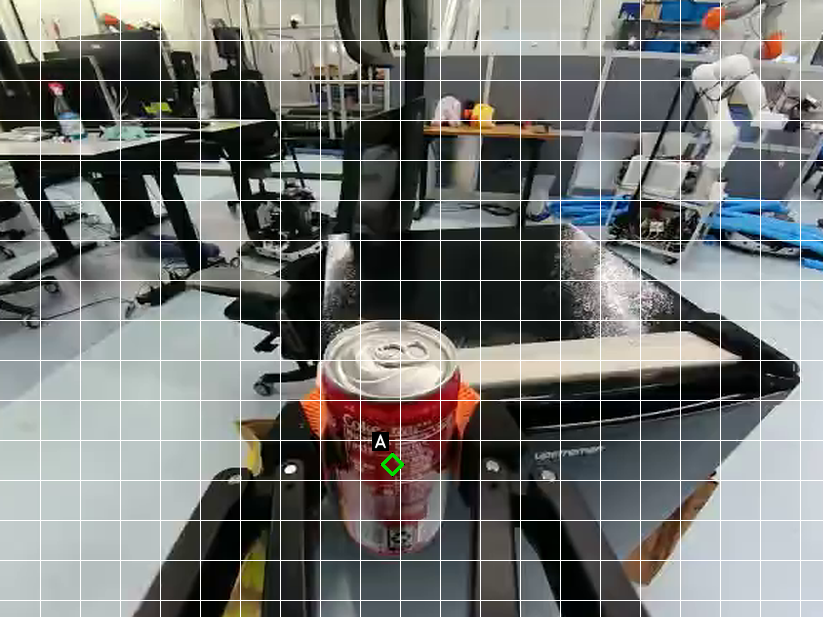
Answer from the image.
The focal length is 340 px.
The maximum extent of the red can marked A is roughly 0.12 metres.
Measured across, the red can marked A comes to 0.05 metres.
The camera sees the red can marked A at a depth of 0.14 metres.
